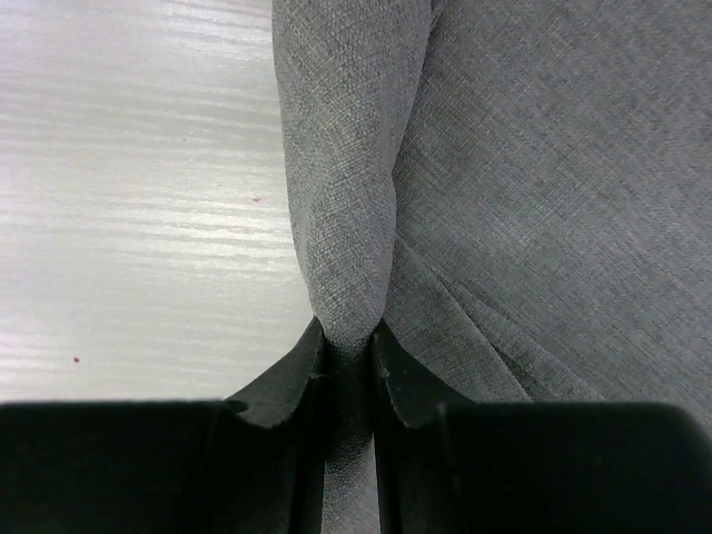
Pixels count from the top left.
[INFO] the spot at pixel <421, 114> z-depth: 5.6 inches
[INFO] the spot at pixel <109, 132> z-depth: 5.8 inches
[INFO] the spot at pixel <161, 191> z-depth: 5.9 inches
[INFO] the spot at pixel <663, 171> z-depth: 5.6 inches
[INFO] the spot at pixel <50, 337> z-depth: 6.5 inches
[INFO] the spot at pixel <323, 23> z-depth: 4.7 inches
